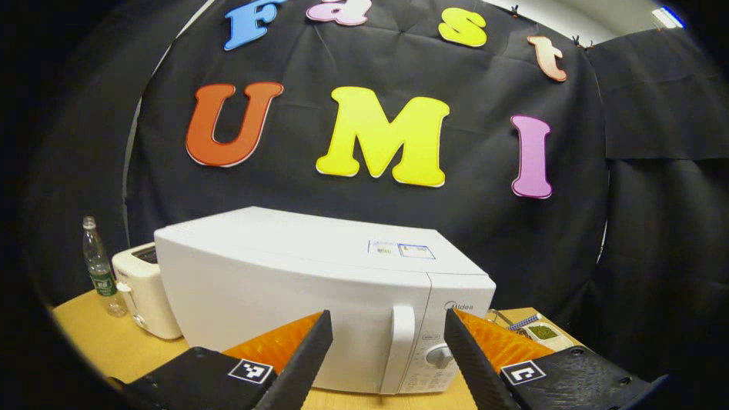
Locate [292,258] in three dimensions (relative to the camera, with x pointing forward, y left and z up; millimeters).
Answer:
(238, 74, -61)

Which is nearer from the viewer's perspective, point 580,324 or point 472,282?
point 472,282

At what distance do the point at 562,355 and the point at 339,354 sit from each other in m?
0.231

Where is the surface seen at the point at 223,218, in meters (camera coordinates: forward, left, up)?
(0.366, 0.239, -0.024)

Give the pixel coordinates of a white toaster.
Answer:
(142,295)

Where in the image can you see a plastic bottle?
(97, 257)

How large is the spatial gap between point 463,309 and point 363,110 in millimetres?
592

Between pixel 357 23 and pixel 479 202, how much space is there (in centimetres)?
78.1

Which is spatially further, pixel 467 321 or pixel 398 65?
pixel 398 65

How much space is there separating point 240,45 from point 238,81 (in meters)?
0.199

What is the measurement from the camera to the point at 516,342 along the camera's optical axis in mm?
87

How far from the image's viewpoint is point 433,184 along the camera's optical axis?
62.7 cm

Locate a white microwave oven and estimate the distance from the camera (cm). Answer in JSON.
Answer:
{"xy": [275, 295], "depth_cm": 21.3}

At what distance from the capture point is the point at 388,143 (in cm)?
62.6

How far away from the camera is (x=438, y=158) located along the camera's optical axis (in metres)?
0.627

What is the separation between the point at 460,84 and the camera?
2.052ft

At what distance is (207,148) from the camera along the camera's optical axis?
0.590 metres

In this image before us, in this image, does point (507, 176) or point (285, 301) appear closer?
point (285, 301)

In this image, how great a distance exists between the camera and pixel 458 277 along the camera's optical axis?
22.8 cm

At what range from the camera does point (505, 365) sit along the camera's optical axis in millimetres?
68
